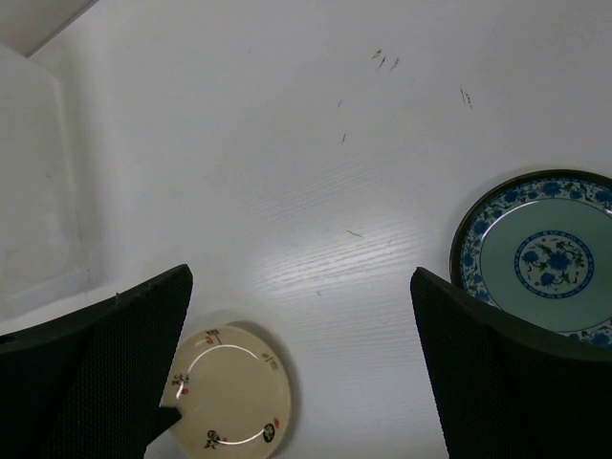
Q: distance between the cream plate at pixel <230, 392> and the teal plate at pixel <540, 252>? Report lengths in inches. No need to be exact. Reply in plain English.
Roughly 14 in.

Which is nearer to the camera, would you say: the cream plate at pixel <230, 392> or the point at <567, 209>? Reply in plain English.
The point at <567, 209>.

From the camera, how far is the point at <472, 382>? Report lengths in inches. No need to be exact. Reply in plain English.
Around 4 in.

Say the depth of the teal plate at pixel <540, 252>. Report lengths in inches. No need to be exact. Reply in plain English.
Somewhere near 12 in.

